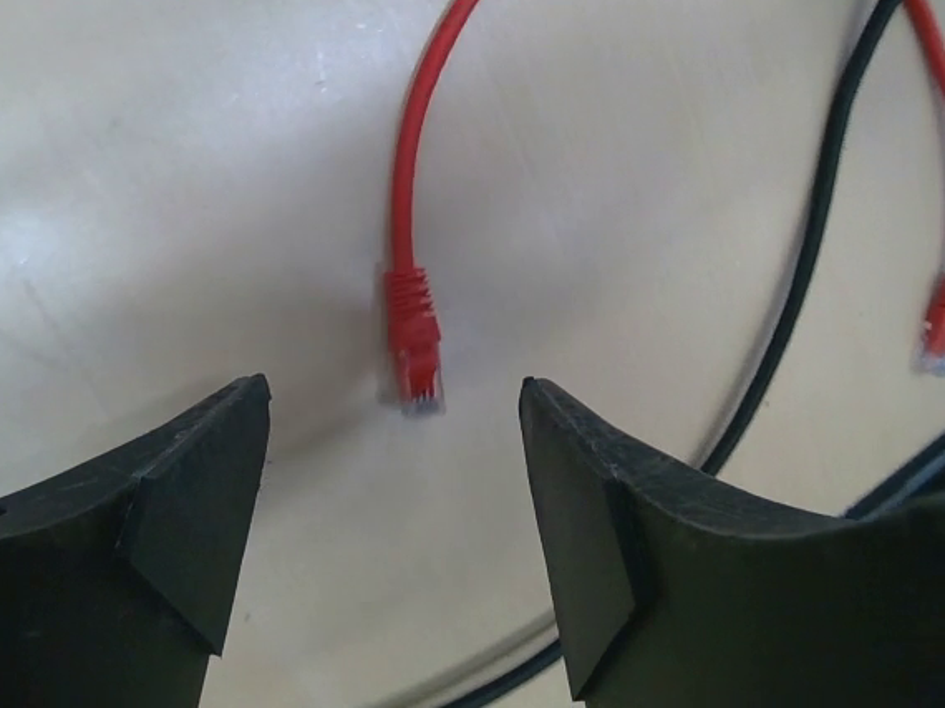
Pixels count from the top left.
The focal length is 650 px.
Depth to the red plug located at (408, 302), please. Answer in centimeters.
Answer: Roughly 18 cm.
hand lined up w/ the red plug located at (408, 302) to within 3 cm? Return a boolean.
Answer: True
